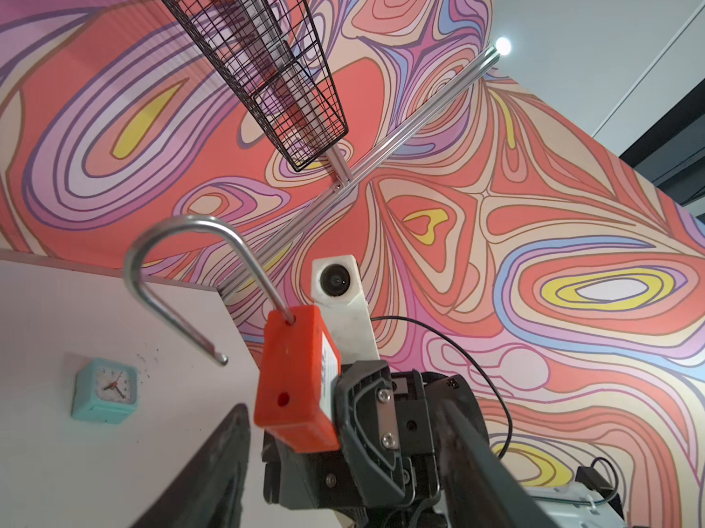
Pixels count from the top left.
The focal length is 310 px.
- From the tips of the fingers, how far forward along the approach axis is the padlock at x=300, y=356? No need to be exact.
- 0.02 meters.
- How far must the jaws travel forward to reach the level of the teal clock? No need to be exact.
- 0.19 meters.
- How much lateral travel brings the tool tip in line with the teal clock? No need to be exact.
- Left: 0.28 meters.
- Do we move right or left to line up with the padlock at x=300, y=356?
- Left.
